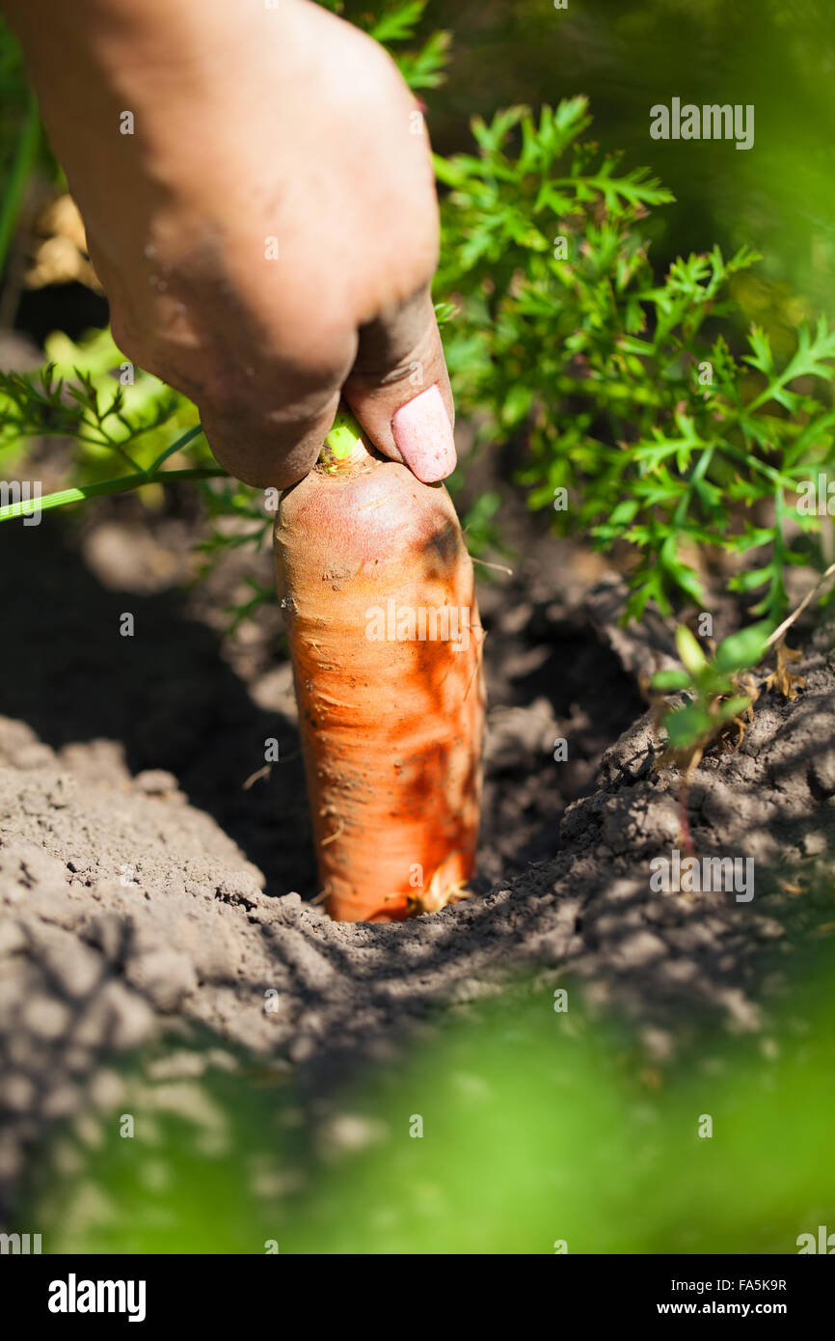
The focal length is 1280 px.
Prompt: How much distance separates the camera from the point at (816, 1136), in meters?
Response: 0.218

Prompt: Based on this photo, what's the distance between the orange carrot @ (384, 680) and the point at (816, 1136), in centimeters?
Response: 13.8

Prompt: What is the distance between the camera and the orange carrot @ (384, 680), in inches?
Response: 11.9

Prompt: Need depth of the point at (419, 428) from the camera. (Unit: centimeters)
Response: 28.5

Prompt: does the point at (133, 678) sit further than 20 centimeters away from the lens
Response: yes

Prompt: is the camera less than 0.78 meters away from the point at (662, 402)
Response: yes

